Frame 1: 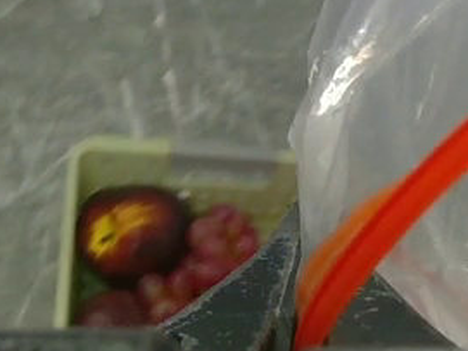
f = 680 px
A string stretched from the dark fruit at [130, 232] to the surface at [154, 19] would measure 0.283 metres.
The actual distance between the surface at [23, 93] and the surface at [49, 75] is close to 0.030 metres.
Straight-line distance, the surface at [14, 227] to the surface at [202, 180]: 0.137 metres.
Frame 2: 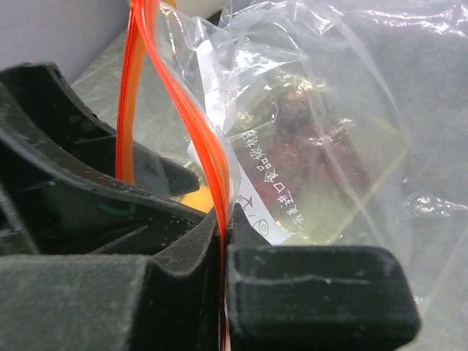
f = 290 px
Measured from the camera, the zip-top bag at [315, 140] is 0.447 metres away.
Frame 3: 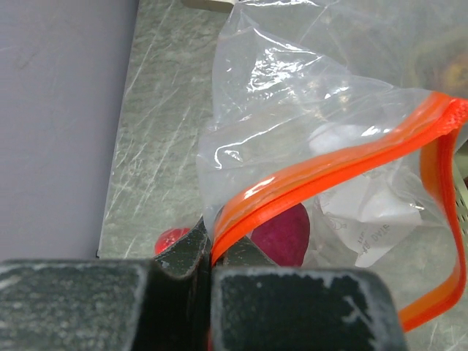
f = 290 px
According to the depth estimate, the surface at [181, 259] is 0.081 metres from the camera.
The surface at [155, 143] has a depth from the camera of 0.453 metres.
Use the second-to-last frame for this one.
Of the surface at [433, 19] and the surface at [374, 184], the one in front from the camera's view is the surface at [374, 184].
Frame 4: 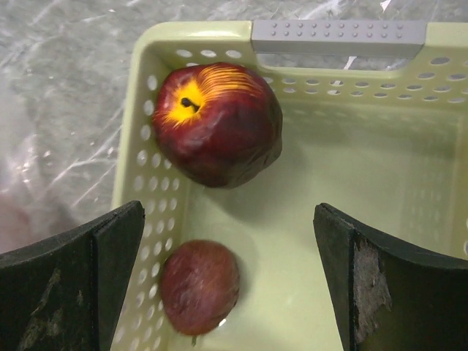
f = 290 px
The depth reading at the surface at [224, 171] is 0.153 metres.
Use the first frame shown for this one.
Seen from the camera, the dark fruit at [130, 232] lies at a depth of 0.451 metres.
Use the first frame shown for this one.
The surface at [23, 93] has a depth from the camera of 0.583 metres.
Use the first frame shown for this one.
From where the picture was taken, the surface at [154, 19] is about 0.664 metres away.
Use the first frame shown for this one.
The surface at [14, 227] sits 0.518 metres from the camera.
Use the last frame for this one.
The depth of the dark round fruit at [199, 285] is 0.178 metres.
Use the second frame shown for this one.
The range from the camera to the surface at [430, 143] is 0.454 metres.
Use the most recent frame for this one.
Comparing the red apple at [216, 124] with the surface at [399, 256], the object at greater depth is the red apple at [216, 124].
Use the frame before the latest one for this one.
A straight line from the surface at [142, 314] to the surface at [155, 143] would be 0.437 metres long.
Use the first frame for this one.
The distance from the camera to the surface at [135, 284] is 0.456 metres.
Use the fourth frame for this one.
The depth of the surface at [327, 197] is 0.208 metres.
